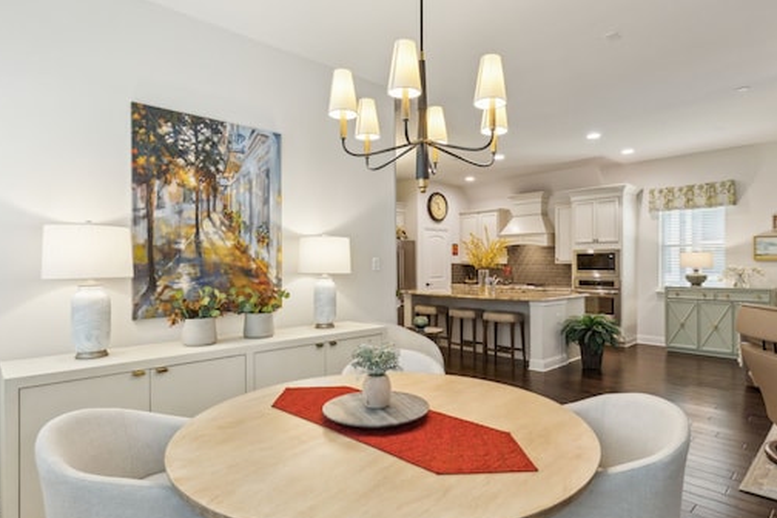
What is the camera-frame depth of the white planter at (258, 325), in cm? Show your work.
Edge pixels: (243, 325), (274, 325)
Real span parallel to the image plane ≈ 19.7 cm
Span in the image = 274 - 243 = 31 px
Focal length ≈ 460 px
Distance = focal length * real span / span in the image = 460 * 19.7 / 31 = 292.3 cm
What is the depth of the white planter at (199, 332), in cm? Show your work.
Edge pixels: (180, 332), (217, 332)
Real span parallel to the image plane ≈ 20.7 cm
Span in the image = 217 - 180 = 37 px
Distance = focal length * real span / span in the image = 460 * 20.7 / 37 = 257.4 cm
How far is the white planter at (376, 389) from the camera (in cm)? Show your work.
Edge pixels: (376, 374), (376, 409)
Real span parallel to the image plane ≈ 12.8 cm
Span in the image = 409 - 374 = 35 px
Distance = focal length * real span / span in the image = 460 * 12.8 / 35 = 168.2 cm
